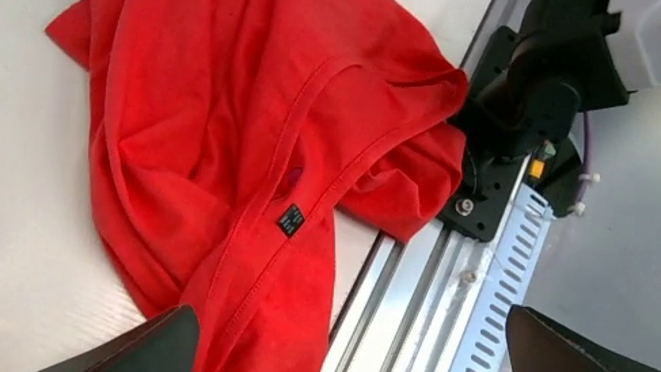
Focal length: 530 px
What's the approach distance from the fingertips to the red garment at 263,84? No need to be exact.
8 in
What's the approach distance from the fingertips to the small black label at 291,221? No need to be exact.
5 in
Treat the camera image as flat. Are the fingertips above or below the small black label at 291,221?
Below
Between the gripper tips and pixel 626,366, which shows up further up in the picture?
The gripper tips
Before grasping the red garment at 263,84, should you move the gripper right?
No
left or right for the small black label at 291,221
Left
